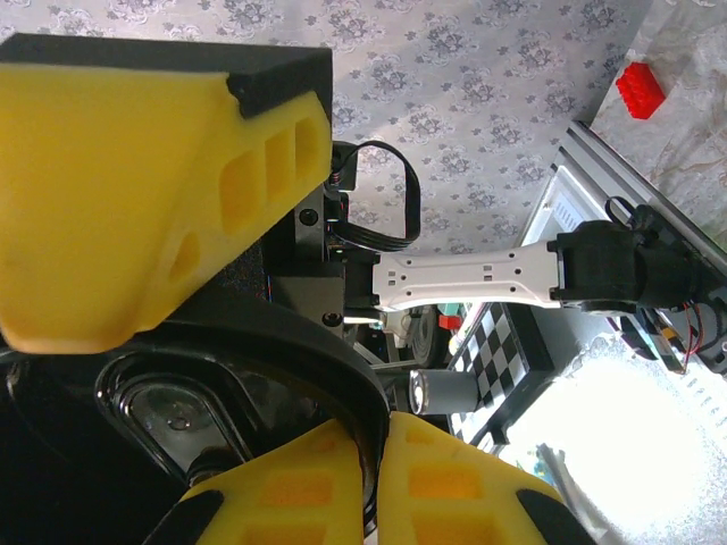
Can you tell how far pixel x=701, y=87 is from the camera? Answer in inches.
The camera is 17.9 in from pixel x=701, y=87.
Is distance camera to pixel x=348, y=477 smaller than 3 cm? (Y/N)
N
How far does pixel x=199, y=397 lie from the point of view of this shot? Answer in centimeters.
Its depth is about 8.9 cm.
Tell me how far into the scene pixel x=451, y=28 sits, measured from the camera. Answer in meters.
I'd estimate 0.572 m.
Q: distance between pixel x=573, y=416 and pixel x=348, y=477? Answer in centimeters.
Around 65.9 cm, point to point.
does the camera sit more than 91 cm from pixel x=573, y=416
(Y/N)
N
